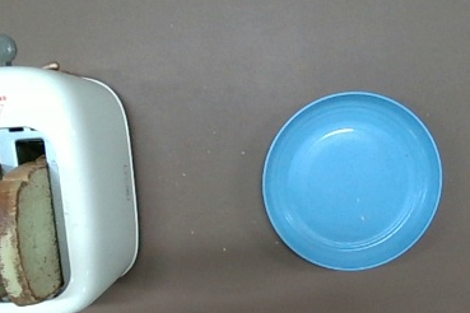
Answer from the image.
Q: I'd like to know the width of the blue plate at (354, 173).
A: 19.8 centimetres
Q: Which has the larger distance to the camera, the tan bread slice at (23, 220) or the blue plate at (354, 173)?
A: the blue plate
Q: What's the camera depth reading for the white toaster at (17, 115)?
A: 40.5 centimetres
